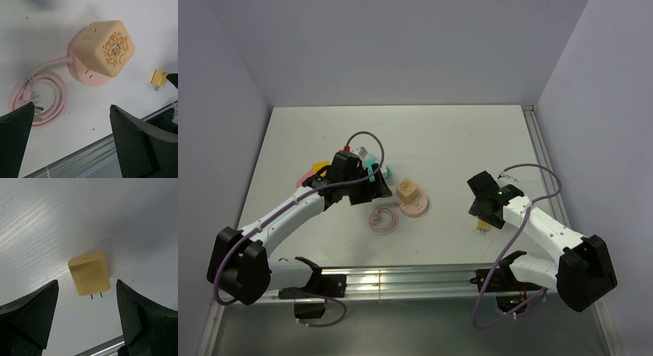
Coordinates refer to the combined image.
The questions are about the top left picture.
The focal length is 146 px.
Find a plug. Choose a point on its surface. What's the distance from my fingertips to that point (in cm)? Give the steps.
Where the fingertips would meet: at (71, 107), depth ≈ 14.9 cm
Plug: at (159, 78), depth ≈ 39.4 cm
Forward = object depth - fingertip depth = 39.4 - 14.9 = 24.5 cm
Right of the fingertips ≈ 23.2 cm
Down from the fingertips ≈ -5.0 cm
Distance = √(forward² + right² + down²) = √(24.5² + 23.2² + (-5.0)²) = 34.1 cm
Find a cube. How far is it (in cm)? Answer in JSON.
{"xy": [109, 48], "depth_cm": 17.7}
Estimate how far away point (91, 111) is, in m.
0.323
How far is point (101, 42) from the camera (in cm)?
17.1
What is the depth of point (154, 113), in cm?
48.9
